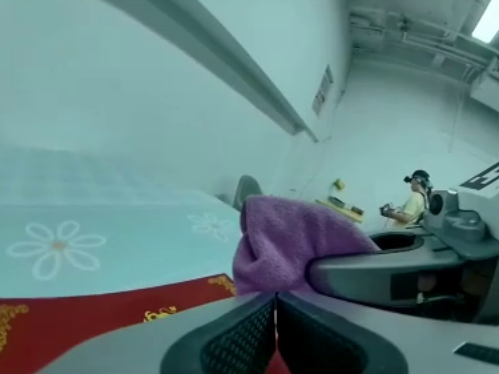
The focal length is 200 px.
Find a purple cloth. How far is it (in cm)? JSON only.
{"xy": [286, 234], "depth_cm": 14.6}
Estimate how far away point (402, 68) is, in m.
2.31
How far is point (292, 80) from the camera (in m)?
1.44
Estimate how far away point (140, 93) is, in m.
0.71
